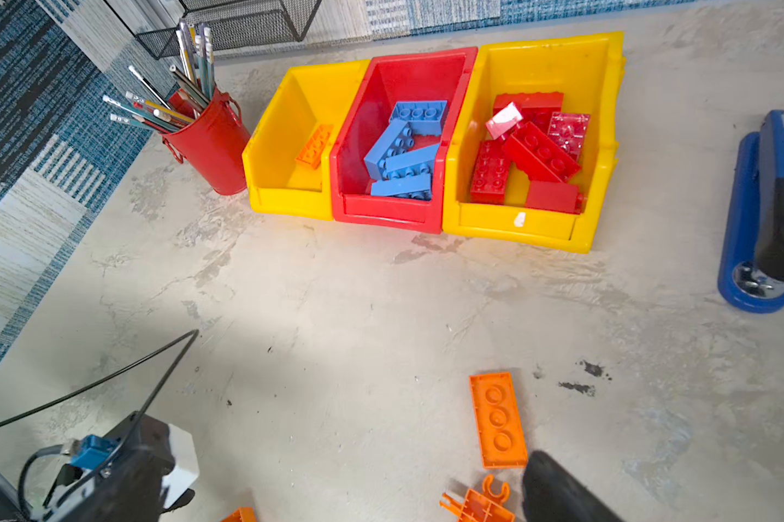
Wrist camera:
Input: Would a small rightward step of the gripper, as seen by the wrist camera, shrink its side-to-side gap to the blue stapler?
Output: yes
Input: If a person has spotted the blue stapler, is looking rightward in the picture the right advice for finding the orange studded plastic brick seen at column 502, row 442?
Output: no
